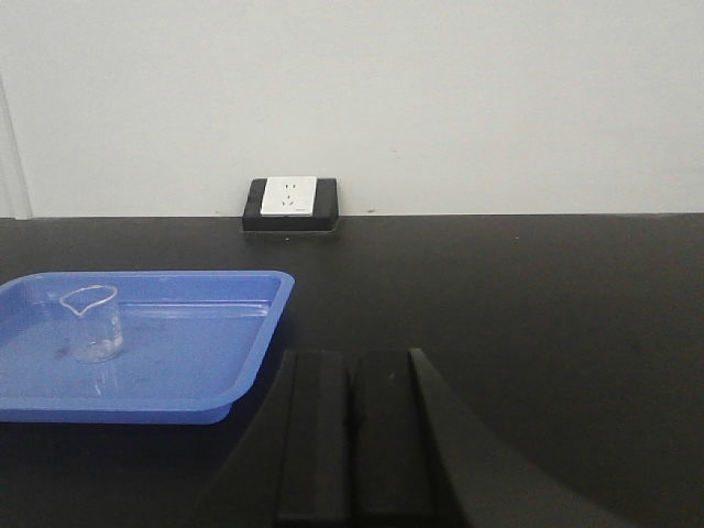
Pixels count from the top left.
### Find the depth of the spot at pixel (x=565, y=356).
0.492 m

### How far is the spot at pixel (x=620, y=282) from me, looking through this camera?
0.643 m

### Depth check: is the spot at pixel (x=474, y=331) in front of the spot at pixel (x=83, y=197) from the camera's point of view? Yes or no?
yes

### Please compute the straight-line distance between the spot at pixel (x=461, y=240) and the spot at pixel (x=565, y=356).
0.327 m

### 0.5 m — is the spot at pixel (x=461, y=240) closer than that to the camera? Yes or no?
no

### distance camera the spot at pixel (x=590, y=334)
0.529 m

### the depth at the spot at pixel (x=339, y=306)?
0.604 m

